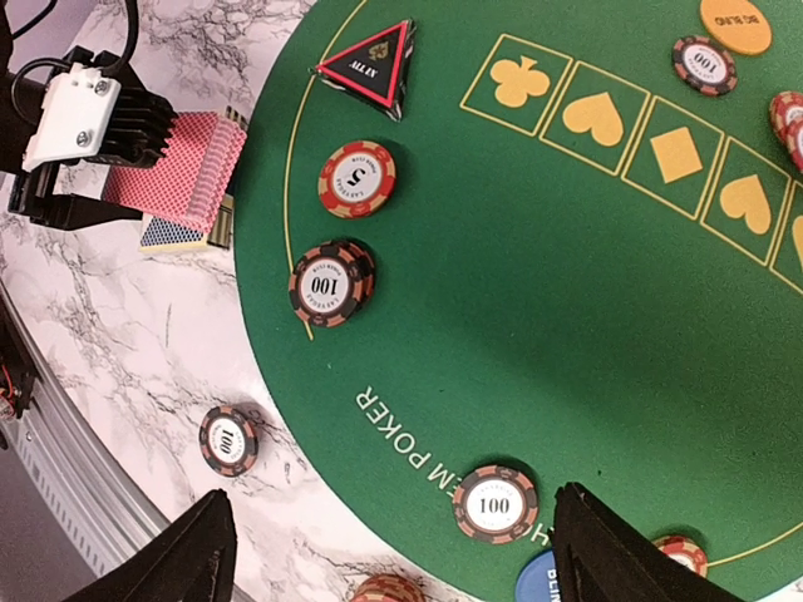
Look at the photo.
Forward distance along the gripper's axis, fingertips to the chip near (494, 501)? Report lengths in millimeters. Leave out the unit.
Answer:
59
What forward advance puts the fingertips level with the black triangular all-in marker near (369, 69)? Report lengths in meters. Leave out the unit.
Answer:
0.190
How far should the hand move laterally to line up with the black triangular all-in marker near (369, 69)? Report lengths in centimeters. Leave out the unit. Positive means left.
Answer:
1.3
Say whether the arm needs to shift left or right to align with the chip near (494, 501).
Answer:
right
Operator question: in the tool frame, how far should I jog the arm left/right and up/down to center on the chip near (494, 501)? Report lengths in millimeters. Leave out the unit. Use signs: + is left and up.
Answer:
-46, -75
